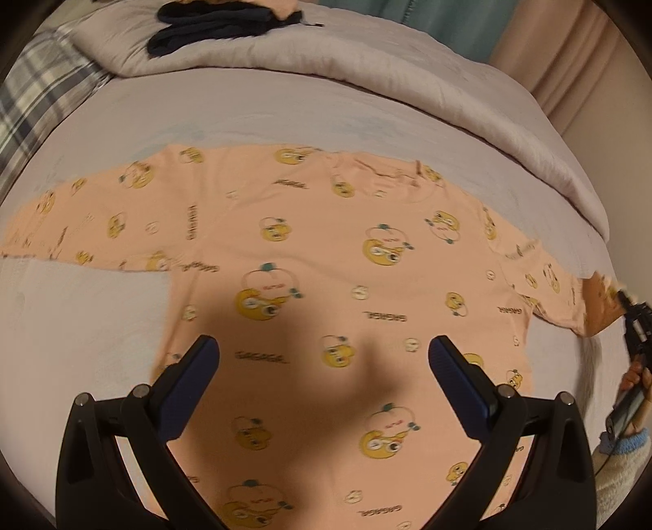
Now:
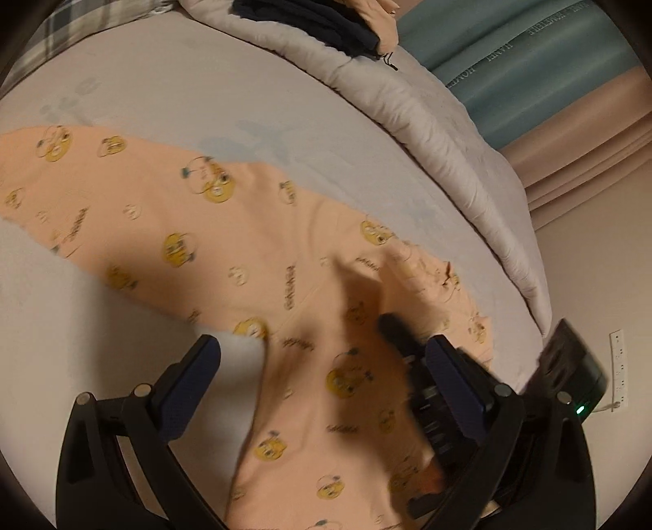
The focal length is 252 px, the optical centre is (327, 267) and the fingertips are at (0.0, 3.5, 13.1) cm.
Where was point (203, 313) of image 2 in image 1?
[128, 261]
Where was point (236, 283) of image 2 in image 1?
[151, 233]
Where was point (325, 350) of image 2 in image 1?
[233, 269]
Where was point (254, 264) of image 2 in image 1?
[164, 216]
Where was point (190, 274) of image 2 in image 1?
[122, 238]
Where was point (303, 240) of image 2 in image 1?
[210, 184]
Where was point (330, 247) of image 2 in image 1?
[240, 181]
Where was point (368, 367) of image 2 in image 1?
[293, 283]
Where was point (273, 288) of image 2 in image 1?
[178, 227]
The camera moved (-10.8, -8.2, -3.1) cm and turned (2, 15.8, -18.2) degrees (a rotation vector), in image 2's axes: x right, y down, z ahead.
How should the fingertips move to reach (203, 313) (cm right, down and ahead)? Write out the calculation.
Same point in image 1: (128, 261)
Lens distortion: too large to triangulate
Estimated depth ~ 13.9 cm
Right of the camera ~ -7.6 cm
Down from the camera ~ 2.8 cm
From the fingertips = (right, down, depth) - fingertips = (-7.6, 2.8, 13.9) - (0.0, 3.5, 13.1) = (-7.6, -0.7, 0.8) cm
Between the fingers? no
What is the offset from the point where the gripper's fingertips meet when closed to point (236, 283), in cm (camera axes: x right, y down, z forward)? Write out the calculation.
Same point in image 1: (151, 233)
Lens distortion: too large to triangulate
Estimated depth ~ 15.6 cm
Right of the camera ~ -5.9 cm
Down from the camera ~ 1.0 cm
From the fingertips = (right, down, depth) - fingertips = (-5.9, 1.0, 15.6) - (0.0, 3.5, 13.1) = (-5.9, -2.5, 2.5) cm
Between the fingers? no
